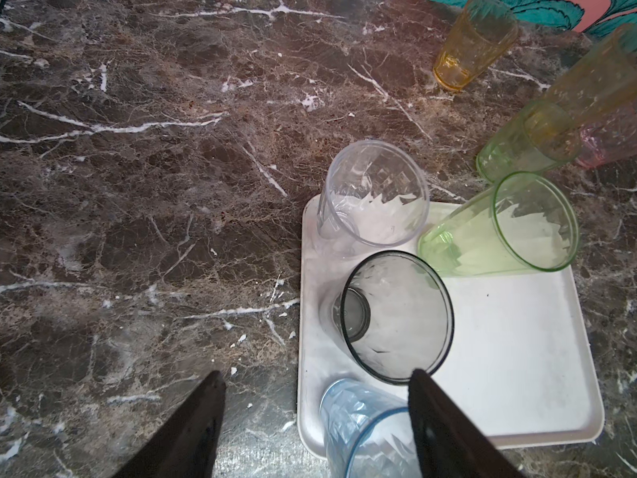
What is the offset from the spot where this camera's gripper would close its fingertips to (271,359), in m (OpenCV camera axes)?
(-0.051, 0.075, 0.201)

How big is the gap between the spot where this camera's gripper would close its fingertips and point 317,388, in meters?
0.226

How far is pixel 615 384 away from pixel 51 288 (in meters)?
0.695

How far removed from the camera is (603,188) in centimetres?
45.4

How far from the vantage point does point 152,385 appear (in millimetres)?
271

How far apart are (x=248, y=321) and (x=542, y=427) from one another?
37.5cm

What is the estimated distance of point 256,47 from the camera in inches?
15.32

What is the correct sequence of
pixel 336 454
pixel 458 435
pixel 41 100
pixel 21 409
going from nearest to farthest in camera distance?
pixel 458 435, pixel 336 454, pixel 21 409, pixel 41 100

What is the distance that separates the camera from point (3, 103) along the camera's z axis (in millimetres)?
305

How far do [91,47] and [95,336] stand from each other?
1.125ft

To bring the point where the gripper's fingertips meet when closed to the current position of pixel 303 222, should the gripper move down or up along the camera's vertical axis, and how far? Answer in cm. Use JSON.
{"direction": "up", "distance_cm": 6.7}

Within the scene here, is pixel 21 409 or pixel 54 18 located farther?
pixel 54 18

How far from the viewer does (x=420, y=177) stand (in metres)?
0.214

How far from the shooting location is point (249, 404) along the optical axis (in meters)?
0.284

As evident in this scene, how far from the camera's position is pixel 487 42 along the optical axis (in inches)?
14.01

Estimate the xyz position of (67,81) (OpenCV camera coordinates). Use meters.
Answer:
(-0.314, -0.184, 0.325)

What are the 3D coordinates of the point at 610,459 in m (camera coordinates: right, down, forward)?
(0.361, 0.255, 0.344)

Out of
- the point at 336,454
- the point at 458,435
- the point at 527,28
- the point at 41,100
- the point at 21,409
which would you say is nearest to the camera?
the point at 458,435

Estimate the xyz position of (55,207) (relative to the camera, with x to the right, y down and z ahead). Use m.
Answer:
(-0.291, -0.033, 0.291)

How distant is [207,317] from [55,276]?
16.0cm

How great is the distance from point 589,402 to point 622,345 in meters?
0.103

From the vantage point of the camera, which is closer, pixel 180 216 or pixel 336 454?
pixel 336 454

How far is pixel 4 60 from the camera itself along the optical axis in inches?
12.45

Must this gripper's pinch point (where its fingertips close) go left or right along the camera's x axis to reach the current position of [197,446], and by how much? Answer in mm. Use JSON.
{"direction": "left", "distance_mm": 33}

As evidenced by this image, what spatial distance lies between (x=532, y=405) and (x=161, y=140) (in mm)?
552

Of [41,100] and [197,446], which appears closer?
[197,446]

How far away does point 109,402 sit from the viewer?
261 mm
